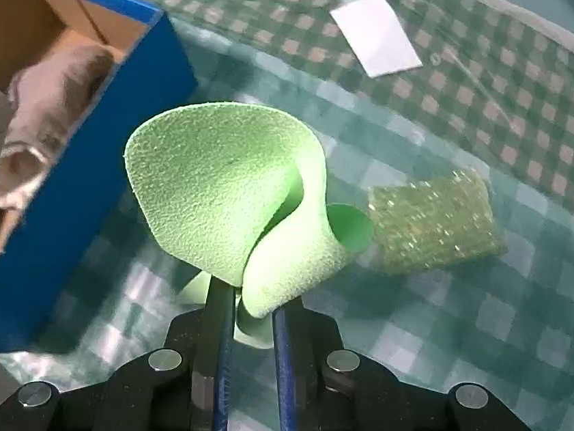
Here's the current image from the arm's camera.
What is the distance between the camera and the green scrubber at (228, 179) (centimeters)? 10.7 centimeters.
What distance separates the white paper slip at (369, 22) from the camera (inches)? 30.3 inches.
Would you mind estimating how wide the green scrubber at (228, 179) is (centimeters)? 5.0 centimeters.
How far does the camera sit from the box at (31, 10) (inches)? 15.9 inches.
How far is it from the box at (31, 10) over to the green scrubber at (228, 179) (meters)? 0.426 meters.
